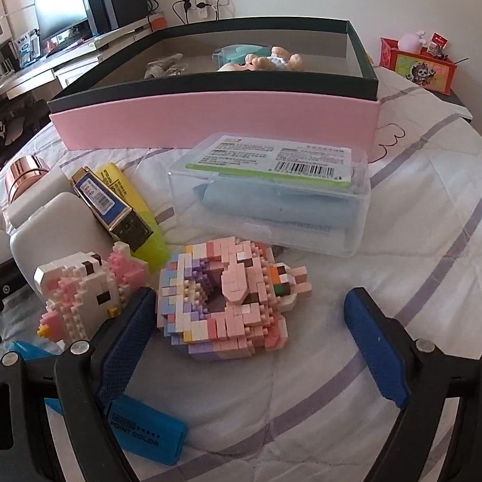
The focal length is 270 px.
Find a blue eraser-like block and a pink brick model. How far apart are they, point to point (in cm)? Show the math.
Blue eraser-like block: pixel (148, 433), depth ~ 7.4 cm
Pink brick model: pixel (199, 297), depth ~ 10.7 cm
Offset across the image ~ 5.3 cm
Depth offset = 10.7 - 7.4 = 3.3 cm
Straight-line distance = sqrt(offset across the image**2 + depth offset**2) = sqrt(5.3**2 + 3.3**2) = 6.2 cm
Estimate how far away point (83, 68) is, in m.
0.840
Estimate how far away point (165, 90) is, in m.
0.164
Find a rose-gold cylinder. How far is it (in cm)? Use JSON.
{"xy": [25, 171], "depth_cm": 14.5}
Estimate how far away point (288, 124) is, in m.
0.163
